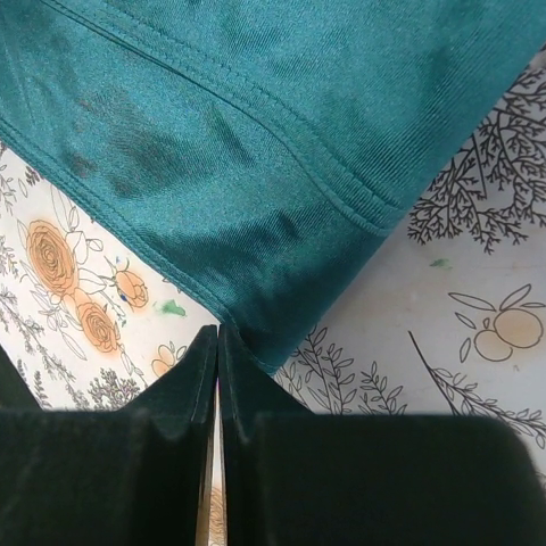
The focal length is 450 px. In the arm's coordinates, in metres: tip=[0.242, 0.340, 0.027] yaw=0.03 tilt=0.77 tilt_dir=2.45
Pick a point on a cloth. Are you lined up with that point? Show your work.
Cloth: at (250, 142)
Where the gripper would land if lowered vertically: (237, 322)
Error right in the picture ≈ 0.007 m
Error up in the picture ≈ 0.062 m
Picture right, in the arm's axes = (cos(yaw), sin(yaw)) = (cos(0.03), sin(0.03)) = (1.000, 0.030)
Picture up, in the arm's axes = (-sin(yaw), cos(yaw)) = (-0.030, 1.000)
Move = error right · picture right + error up · picture up = 0.007 · (1.000, 0.030) + 0.062 · (-0.030, 1.000) = (0.005, 0.062) m
Goal = tip + move = (0.242, 0.340) + (0.005, 0.062) = (0.247, 0.402) m
Length of the move = √(0.005² + 0.062²) = 0.062 m
Lined up (within 0.02 m)? 0.062 ≥ 0.02, so no
